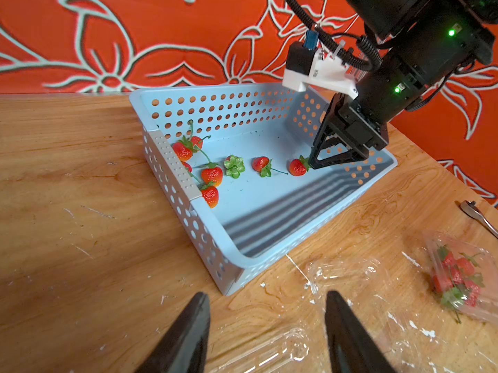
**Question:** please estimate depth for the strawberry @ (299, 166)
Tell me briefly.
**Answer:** Roughly 363 mm from the viewpoint.

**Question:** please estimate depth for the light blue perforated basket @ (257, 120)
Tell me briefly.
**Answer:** Roughly 389 mm from the viewpoint.

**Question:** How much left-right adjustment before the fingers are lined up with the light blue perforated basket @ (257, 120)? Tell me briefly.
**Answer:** 16 mm to the left or so.

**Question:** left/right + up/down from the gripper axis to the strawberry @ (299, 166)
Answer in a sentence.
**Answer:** The gripper should go 50 mm to the right and 71 mm down.

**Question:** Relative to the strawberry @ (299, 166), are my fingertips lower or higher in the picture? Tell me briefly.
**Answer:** The fingertips are lower in the picture.

